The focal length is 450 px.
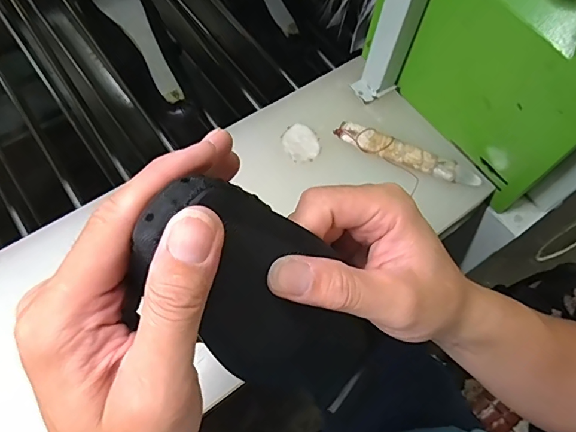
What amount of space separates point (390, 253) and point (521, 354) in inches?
5.26

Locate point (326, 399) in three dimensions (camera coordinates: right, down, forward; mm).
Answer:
(46, 219, 536)

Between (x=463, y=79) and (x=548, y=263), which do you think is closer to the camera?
(x=463, y=79)

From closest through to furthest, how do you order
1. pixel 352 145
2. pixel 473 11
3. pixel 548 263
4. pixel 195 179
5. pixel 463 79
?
pixel 195 179 < pixel 473 11 < pixel 463 79 < pixel 352 145 < pixel 548 263

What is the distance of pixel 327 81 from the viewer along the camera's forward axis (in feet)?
1.817

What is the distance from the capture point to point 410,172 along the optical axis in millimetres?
488

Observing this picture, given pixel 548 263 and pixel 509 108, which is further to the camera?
pixel 548 263

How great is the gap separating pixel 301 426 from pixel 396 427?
11.4cm

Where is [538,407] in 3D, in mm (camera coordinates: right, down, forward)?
(187, 143, 335)

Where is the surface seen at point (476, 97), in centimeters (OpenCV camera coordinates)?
(19.0, -11.9, 45.4)

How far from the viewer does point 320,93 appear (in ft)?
1.780

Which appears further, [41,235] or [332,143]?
[332,143]

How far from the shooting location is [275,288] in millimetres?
210

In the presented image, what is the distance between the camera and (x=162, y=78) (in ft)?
1.831

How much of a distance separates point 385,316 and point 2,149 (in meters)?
0.770

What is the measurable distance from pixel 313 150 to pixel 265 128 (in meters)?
0.059

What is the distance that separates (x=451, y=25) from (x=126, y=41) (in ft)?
1.265

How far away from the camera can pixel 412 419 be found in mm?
536

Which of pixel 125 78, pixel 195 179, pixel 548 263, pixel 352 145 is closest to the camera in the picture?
pixel 195 179

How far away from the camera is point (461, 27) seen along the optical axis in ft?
1.389

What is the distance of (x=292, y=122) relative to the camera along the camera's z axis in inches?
20.47

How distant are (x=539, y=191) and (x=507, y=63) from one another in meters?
0.184

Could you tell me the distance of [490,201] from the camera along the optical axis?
51.9cm
